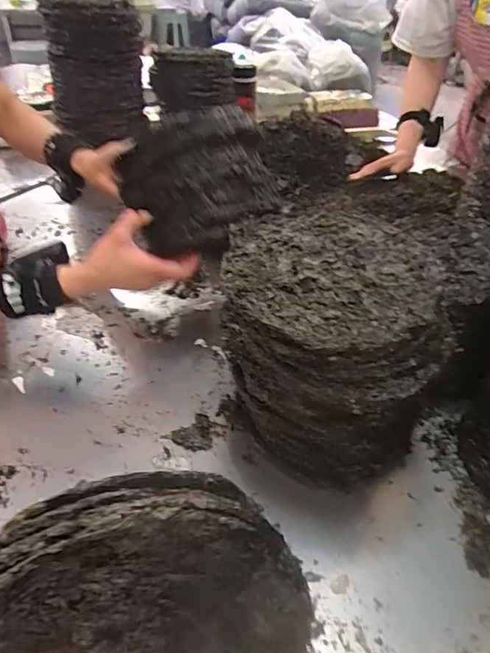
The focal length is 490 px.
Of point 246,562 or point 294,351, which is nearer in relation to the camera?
point 246,562

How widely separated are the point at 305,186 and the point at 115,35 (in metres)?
0.49

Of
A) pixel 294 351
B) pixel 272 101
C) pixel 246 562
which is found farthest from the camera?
pixel 272 101

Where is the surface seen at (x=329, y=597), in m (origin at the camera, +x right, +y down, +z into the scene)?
(0.079, 0.254, 0.457)

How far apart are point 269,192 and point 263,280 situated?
0.804ft

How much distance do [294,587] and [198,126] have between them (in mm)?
517

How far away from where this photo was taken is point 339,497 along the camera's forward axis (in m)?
0.53

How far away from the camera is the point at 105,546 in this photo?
23.0 cm

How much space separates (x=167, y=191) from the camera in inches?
24.06

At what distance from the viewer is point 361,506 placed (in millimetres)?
528

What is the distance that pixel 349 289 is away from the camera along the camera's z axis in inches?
17.40

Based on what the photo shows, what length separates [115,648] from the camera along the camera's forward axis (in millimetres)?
246

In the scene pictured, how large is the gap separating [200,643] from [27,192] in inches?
39.00

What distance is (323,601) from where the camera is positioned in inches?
17.91

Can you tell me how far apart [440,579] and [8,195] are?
1014mm

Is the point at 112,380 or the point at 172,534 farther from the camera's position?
the point at 112,380

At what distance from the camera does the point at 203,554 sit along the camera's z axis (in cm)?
25.0

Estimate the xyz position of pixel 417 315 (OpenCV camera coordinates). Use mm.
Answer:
(149, -10, 418)

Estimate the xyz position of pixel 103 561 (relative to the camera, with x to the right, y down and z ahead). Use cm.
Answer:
(-6.7, 11.2, 23.3)

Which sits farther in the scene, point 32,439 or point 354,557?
point 32,439

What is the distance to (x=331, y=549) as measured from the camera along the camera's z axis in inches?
19.34

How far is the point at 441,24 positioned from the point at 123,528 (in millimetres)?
1207

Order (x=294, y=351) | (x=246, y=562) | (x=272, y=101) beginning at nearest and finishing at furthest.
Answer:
(x=246, y=562) → (x=294, y=351) → (x=272, y=101)
